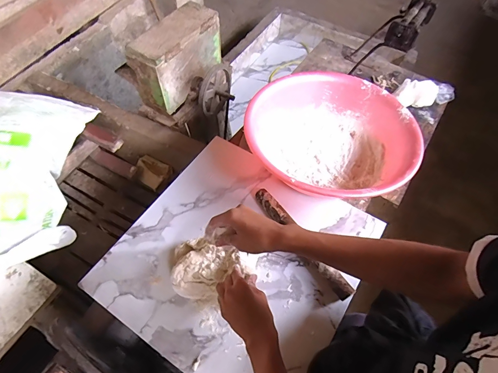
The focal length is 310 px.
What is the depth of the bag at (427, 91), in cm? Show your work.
Edge pixels: (393, 92), (454, 95)
Actual span ≈ 18.1 cm
Span in pixels = sqrt((454 - 393)^2 + (95 - 92)^2) = 61 px
Distance from the camera = focal length * actual span / span in pixels = 310 * 18.1 / 61 = 92.0 cm
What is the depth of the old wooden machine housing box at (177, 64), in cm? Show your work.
Edge pixels: (138, 87), (219, 28)
Actual span ≈ 36.7 cm
Span in pixels = sqrt((219 - 138)^2 + (87 - 28)^2) = 100 px
Distance from the camera = focal length * actual span / span in pixels = 310 * 36.7 / 100 = 113.8 cm
